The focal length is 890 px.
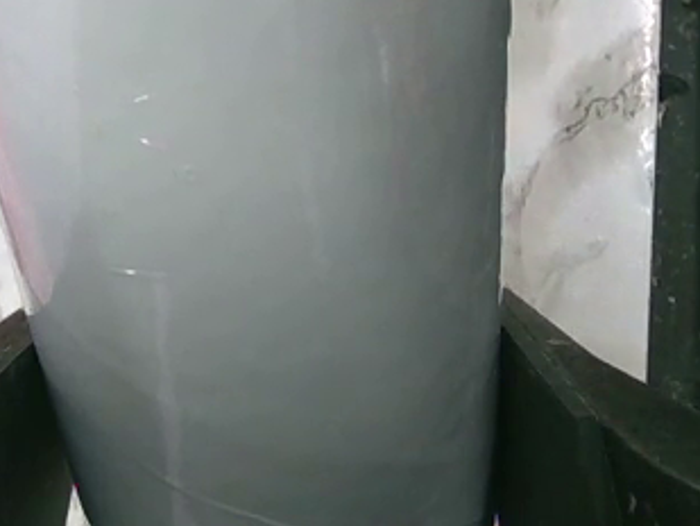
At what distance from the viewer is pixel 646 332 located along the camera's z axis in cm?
30.1

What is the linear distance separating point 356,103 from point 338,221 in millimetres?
12

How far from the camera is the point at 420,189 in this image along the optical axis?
0.287 feet

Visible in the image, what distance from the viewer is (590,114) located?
0.311m

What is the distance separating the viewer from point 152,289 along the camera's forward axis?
0.285 feet

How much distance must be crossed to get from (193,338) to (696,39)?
276mm

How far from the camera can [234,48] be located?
0.075 meters

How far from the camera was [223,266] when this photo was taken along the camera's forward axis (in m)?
0.085

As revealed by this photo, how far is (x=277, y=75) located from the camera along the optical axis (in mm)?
76

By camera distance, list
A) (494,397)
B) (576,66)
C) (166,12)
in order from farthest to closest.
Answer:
(576,66) > (494,397) > (166,12)

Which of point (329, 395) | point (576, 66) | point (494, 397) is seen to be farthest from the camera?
point (576, 66)

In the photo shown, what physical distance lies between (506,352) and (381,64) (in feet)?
0.185

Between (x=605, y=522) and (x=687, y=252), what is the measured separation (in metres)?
0.239

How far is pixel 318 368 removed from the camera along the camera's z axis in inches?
3.64

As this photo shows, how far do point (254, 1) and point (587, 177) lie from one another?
25.2cm

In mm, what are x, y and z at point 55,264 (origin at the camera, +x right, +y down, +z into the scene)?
(-30, 0, 90)

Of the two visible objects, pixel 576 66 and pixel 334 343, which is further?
pixel 576 66

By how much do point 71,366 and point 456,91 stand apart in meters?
0.052

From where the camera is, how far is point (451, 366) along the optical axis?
0.335 feet

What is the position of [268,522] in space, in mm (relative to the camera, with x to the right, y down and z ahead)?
(-9, 29, 102)

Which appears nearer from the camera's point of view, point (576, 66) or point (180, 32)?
point (180, 32)

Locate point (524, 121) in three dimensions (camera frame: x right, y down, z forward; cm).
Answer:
(6.2, -5.0, 31.3)

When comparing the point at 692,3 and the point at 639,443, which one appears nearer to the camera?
the point at 639,443
